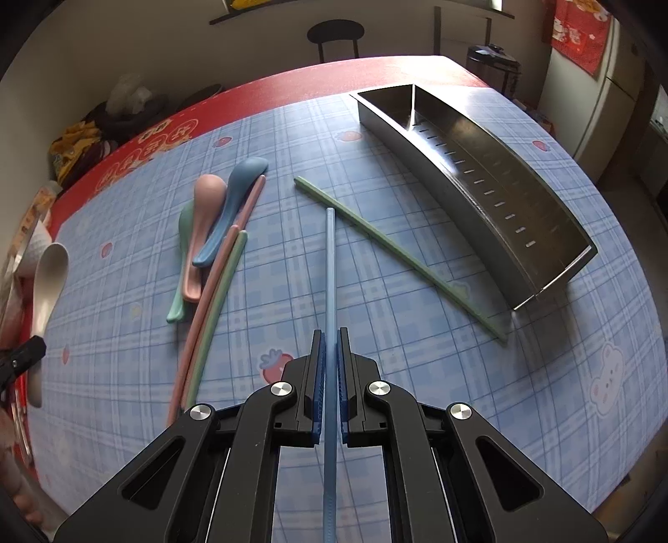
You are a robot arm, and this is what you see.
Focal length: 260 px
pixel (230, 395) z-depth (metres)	0.155
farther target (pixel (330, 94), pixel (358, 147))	pixel (330, 94)
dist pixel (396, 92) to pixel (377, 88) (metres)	0.027
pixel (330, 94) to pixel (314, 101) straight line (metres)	0.034
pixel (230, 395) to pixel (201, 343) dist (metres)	0.044
